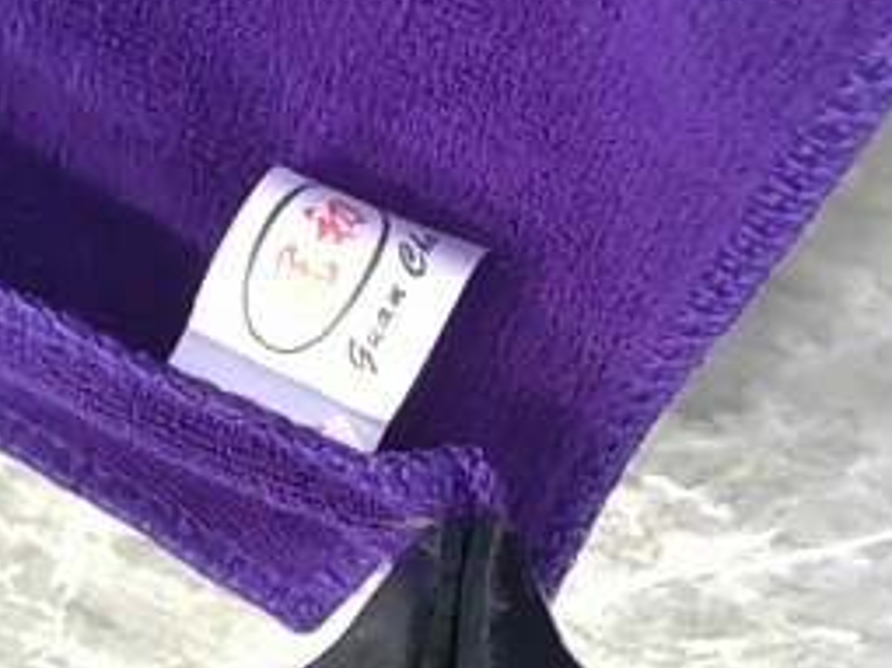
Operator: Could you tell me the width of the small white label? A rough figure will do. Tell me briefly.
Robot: About 1 inch across.
